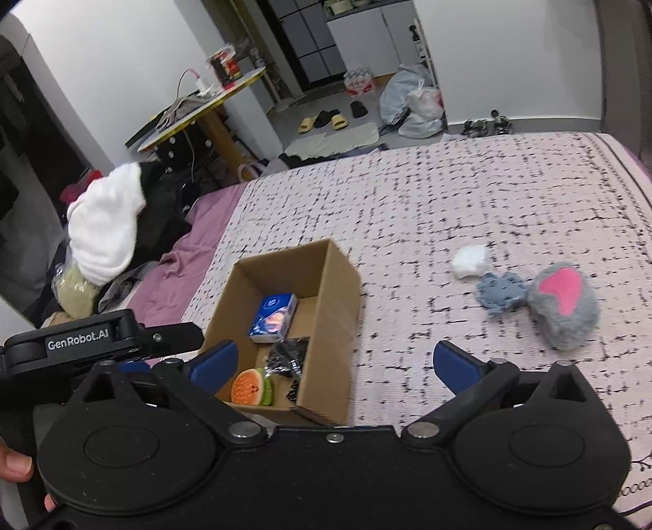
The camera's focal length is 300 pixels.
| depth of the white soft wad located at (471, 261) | 0.336 m |
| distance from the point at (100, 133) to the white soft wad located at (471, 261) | 1.774 m |
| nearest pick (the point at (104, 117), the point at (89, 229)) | The point at (89, 229) |
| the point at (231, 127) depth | 1.596 m |
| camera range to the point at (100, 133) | 1.138 m |
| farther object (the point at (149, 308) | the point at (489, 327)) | The point at (149, 308) |
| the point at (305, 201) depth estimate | 0.617 m |
